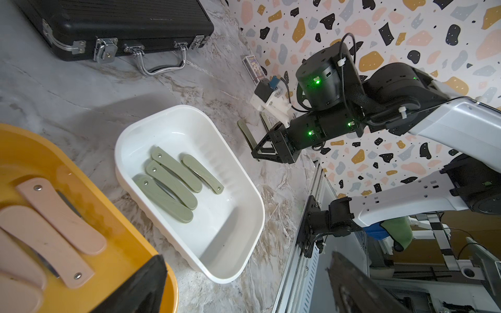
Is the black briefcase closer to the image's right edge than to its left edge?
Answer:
no
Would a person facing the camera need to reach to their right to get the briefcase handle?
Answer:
yes
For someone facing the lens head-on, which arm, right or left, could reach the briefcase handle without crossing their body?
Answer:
right
